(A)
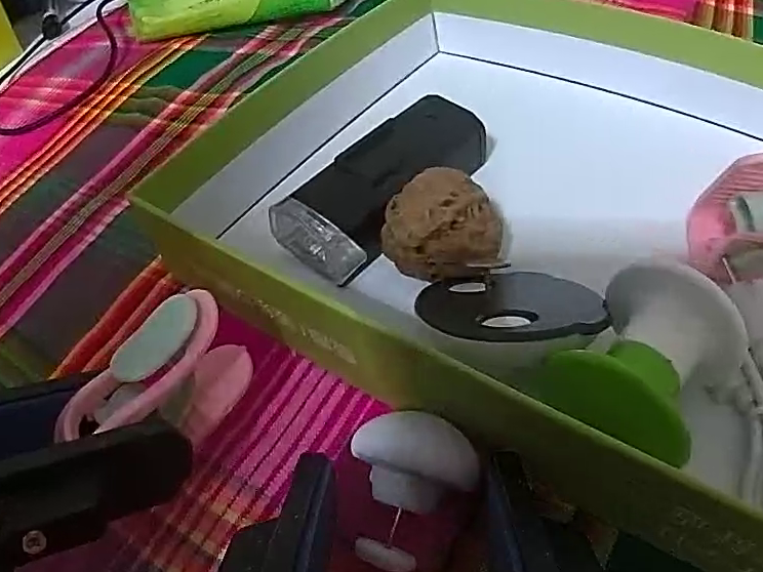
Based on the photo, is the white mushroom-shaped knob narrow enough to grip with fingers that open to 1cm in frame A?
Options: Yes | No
No
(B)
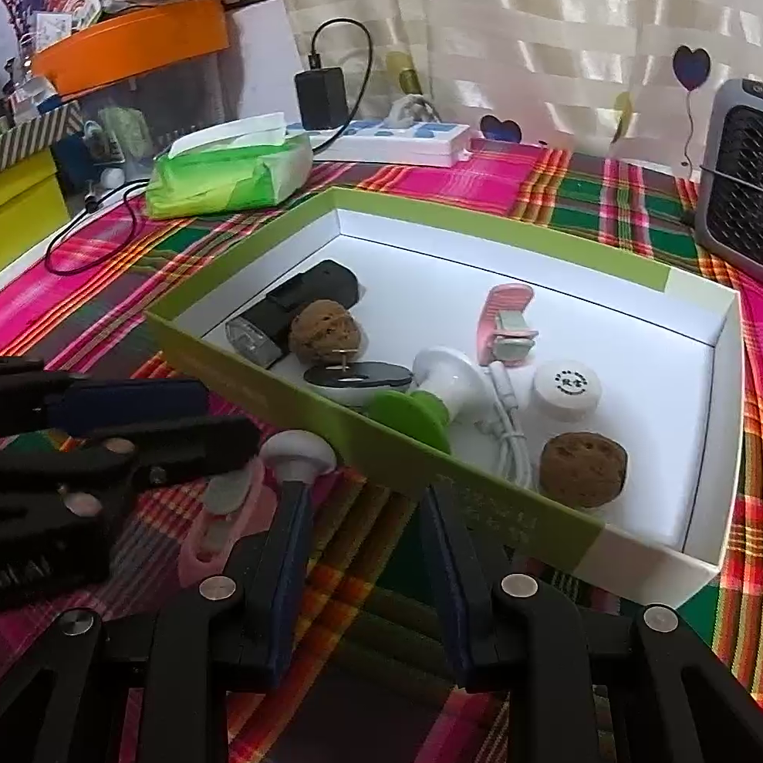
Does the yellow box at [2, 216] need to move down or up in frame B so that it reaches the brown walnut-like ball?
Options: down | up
down
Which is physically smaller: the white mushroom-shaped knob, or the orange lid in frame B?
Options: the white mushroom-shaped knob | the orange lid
the white mushroom-shaped knob
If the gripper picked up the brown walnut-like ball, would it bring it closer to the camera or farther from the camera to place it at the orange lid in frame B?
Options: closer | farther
farther
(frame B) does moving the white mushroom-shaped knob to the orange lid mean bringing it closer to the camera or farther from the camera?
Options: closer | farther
farther
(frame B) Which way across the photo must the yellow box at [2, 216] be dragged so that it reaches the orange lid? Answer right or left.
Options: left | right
right
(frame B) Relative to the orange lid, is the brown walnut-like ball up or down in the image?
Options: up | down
down
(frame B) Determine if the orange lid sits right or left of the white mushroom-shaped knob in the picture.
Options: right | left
left
